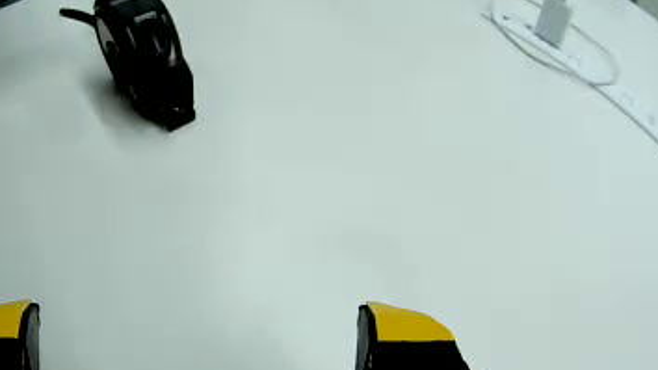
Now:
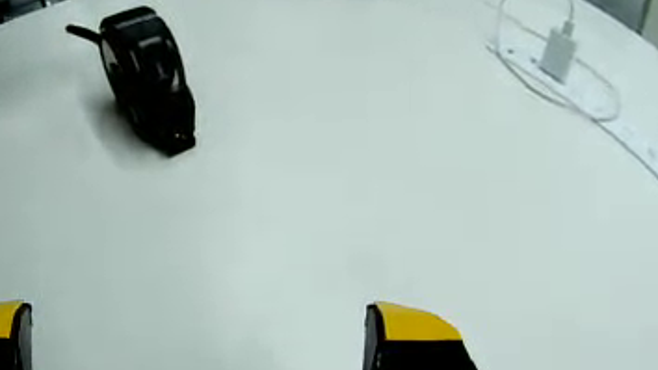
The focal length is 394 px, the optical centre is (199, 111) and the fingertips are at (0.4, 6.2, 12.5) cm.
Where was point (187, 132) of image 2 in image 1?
[187, 106]
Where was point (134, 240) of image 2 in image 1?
[137, 218]
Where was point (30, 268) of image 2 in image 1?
[35, 254]
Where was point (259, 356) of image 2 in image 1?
[264, 343]
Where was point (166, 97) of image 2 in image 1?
[163, 72]
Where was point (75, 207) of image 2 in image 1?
[76, 187]
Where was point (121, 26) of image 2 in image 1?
[116, 3]
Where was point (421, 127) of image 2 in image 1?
[419, 93]
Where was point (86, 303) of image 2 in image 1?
[93, 288]
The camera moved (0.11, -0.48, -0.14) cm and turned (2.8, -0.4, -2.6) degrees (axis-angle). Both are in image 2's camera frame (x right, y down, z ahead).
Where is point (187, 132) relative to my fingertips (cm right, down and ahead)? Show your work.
Same point in image 1: (187, 106)
Lens distortion: small
Without the rotation = (187, 106) rotated by (-2.8, 0.4, 2.6) degrees = (190, 125)
Shift in y = 125 - 132 = -7 px, too small to triangulate
Depth ≈ 27.9 cm
Right of the camera = (x - centre x) * depth / focal length = (187 - 199) * 27.9 / 394 = -0.8 cm
Down from the camera = (y - centre y) * depth / focal length = (132 - 111) * 27.9 / 394 = 1.5 cm
Offset = (right, down, depth) - fingertips = (-0.8, 1.5, 27.9) - (0.4, 6.2, 12.5) = (-1.2, -4.7, 15.4) cm
Would the fingertips close on that exact spot? no
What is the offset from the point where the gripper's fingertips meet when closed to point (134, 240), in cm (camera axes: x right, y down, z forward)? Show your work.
Same point in image 1: (137, 218)
Lens distortion: small
Without the rotation = (137, 218) rotated by (-2.8, 0.4, 2.6) degrees = (134, 236)
Shift in y = 236 - 240 = -4 px, too small to triangulate
Depth ≈ 22.3 cm
Right of the camera ≈ -3.8 cm
Down from the camera ≈ 7.6 cm
Offset = (right, down, depth) - fingertips = (-3.8, 7.6, 22.3) - (0.4, 6.2, 12.5) = (-4.2, 1.4, 9.8) cm
Would the fingertips close on that exact spot? no
